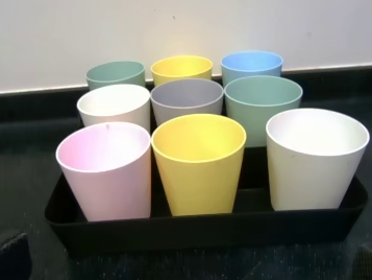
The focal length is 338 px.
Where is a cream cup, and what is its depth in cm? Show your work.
Pixel: (316, 156)
Edges: (268, 160), (361, 156)
Size in the image = sqrt((361 - 268)^2 + (160 - 156)^2) = 93 px
Physical size: about 7.1 cm
Distance from the camera = focal length * physical size / size in the image = 338 * 7.1 / 93 = 25.8 cm
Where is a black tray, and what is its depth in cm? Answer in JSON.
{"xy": [201, 231], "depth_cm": 28.1}
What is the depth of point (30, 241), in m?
0.316
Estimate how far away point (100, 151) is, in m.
0.313
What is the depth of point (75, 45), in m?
0.485
